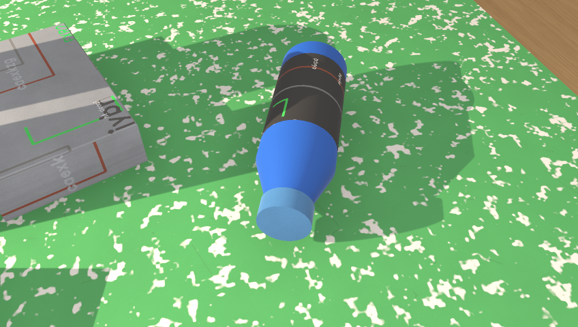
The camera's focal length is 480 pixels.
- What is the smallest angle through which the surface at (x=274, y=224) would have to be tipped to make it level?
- Approximately 90°.
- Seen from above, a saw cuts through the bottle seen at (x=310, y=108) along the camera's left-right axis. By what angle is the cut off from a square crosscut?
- Approximately 8°.
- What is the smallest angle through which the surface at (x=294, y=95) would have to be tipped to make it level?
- Approximately 15°.
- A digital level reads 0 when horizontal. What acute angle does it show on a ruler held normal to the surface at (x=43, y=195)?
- Approximately 0°.
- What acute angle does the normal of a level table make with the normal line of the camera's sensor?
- Approximately 44°.
